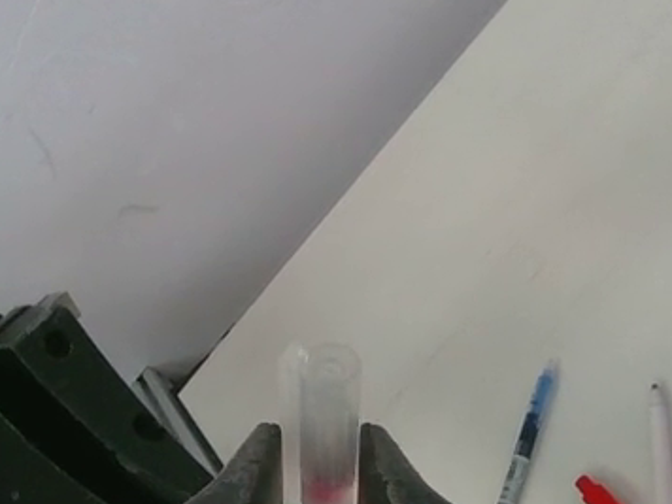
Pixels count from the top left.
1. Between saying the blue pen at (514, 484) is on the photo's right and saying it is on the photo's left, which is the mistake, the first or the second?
the second
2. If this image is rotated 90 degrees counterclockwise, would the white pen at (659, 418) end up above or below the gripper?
above
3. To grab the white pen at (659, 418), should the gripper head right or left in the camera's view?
right
